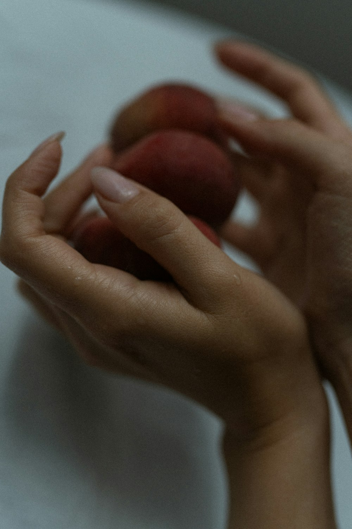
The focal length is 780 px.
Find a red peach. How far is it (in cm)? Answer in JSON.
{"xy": [124, 249], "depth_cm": 32.6}
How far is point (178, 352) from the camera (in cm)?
31.1
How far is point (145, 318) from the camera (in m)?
0.301
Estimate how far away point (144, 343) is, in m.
0.310
